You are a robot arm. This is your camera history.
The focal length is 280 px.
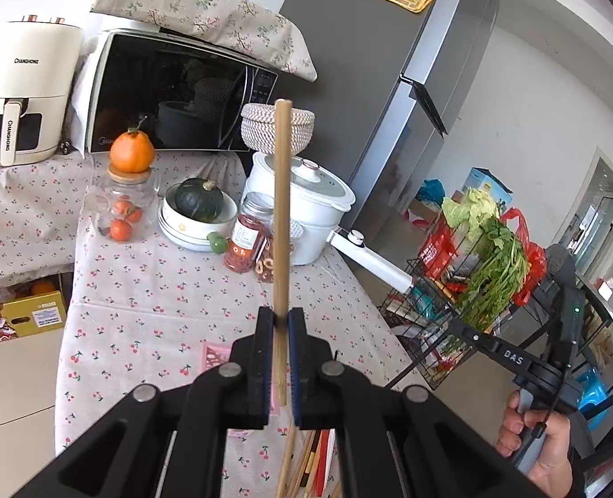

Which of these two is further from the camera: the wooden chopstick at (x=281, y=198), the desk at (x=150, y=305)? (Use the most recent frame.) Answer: The desk.
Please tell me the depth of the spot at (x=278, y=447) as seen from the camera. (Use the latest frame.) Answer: 27.5 cm.
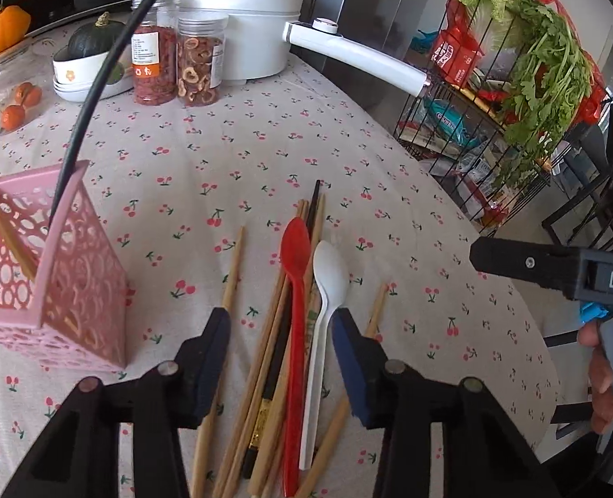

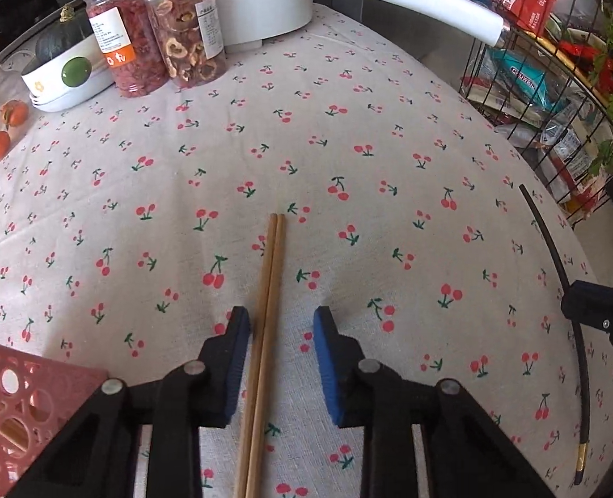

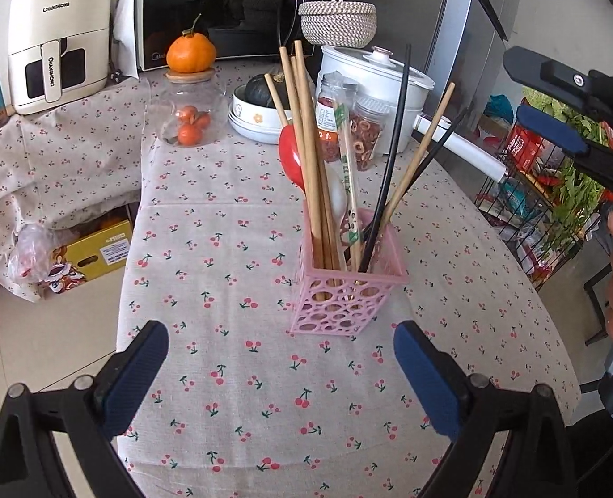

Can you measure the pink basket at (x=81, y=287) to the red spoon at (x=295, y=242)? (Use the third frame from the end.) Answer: 13.8 cm.
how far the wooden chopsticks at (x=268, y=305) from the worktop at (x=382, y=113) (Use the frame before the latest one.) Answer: 17.1 cm.
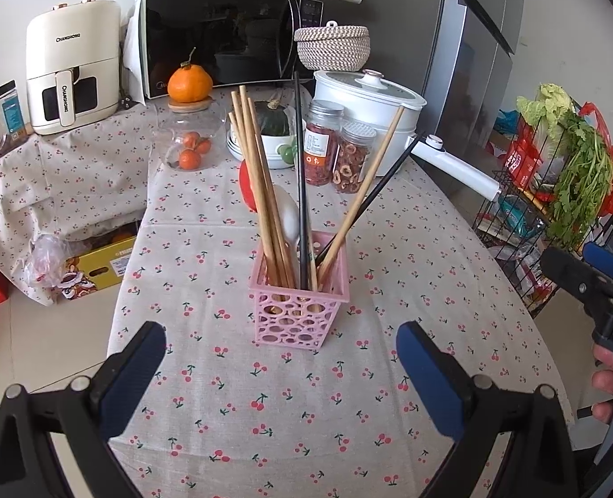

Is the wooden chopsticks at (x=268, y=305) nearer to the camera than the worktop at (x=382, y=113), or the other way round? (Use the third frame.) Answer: The wooden chopsticks.
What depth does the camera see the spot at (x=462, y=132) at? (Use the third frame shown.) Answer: 19.4 cm.
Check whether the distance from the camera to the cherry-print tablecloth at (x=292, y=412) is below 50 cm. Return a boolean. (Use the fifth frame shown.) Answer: True
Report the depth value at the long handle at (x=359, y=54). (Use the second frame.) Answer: 29.2 cm.
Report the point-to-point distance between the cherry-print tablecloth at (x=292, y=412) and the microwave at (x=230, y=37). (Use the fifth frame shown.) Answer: 67.2 cm.
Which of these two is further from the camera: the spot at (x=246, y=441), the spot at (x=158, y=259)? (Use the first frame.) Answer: The spot at (x=158, y=259).
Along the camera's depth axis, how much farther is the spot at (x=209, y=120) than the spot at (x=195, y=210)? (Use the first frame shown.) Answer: 10.8 cm.
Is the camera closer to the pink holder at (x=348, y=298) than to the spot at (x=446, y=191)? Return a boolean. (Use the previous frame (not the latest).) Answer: True
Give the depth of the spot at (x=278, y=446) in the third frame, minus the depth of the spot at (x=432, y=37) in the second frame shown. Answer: -156.1 cm.
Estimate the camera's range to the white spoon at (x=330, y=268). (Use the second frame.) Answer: 18.6 cm.
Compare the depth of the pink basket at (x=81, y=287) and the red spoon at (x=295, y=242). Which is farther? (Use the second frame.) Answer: The red spoon.
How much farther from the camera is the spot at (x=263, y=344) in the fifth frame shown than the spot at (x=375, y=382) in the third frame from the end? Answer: 19.6 cm.
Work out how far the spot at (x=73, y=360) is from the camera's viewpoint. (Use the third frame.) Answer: 10.5 cm.
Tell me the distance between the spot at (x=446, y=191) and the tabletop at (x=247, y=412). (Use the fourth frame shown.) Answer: 51.0 cm.
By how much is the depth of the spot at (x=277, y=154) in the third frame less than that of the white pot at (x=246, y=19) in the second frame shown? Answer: 7.5 cm.
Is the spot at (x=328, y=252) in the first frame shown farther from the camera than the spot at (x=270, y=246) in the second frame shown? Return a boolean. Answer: True
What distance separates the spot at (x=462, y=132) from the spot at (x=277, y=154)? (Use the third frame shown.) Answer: 16.0 cm.
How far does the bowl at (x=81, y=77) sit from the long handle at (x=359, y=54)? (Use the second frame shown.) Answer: 36.4 cm.
